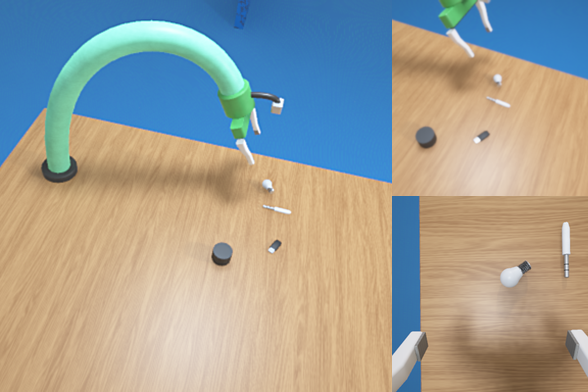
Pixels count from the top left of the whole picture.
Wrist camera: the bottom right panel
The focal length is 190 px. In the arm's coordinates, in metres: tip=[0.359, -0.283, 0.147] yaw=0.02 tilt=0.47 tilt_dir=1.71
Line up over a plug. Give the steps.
Plug: pixel (565, 248)
Where the gripper would land: (501, 321)
Error right in the image ≈ 0.083 m
Error up in the image ≈ 0.094 m
Image right, in the arm's axes = (cos(yaw), sin(yaw)) = (cos(0.02), sin(0.02)) = (1.000, 0.020)
Image up, in the arm's axes = (-sin(yaw), cos(yaw)) = (-0.020, 1.000)
Move = error right × image right + error up × image up = 0.083 × (1.000, 0.020) + 0.094 × (-0.020, 1.000) = (0.081, 0.096) m
New position = tip + move = (0.359, -0.283) + (0.081, 0.096) = (0.440, -0.187) m
Length of the move = √(0.081² + 0.096²) = 0.126 m
Already lined up (within 0.02 m)? 0.126 ≥ 0.02, so no
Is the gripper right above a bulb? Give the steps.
Bulb: pixel (514, 274)
Where the gripper would land: (501, 321)
Error right in the image ≈ 0.016 m
Error up in the image ≈ 0.060 m
Image right, in the arm's axes = (cos(yaw), sin(yaw)) = (cos(0.02), sin(0.02)) = (1.000, 0.020)
Image up, in the arm's axes = (-sin(yaw), cos(yaw)) = (-0.020, 1.000)
Move = error right × image right + error up × image up = 0.016 × (1.000, 0.020) + 0.060 × (-0.020, 1.000) = (0.015, 0.060) m
New position = tip + move = (0.359, -0.283) + (0.015, 0.060) = (0.374, -0.223) m
Length of the move = √(0.015² + 0.060²) = 0.062 m
Lined up (within 0.02 m)? 0.062 ≥ 0.02, so no
